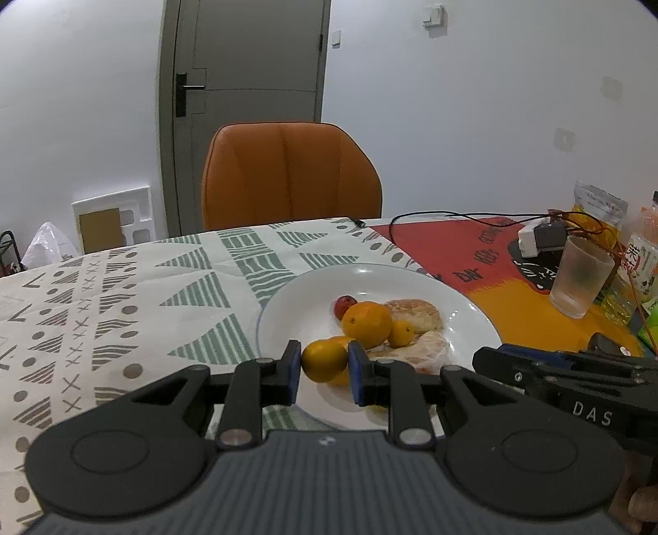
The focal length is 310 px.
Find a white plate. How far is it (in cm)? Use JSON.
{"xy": [300, 311], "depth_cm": 27.5}
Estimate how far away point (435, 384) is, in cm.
9.5
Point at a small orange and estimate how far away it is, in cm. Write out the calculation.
Pixel: (366, 322)
Edge pixels: (348, 308), (388, 336)
Size in pixels = sqrt((388 - 348)^2 + (336 - 308)^2) = 49 px
Physical size ≈ 4.1 cm
Depth = focal length * physical size / size in pixels = 310 * 4.1 / 49 = 25.9 cm
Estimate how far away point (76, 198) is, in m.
1.166
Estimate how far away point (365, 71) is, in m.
1.155
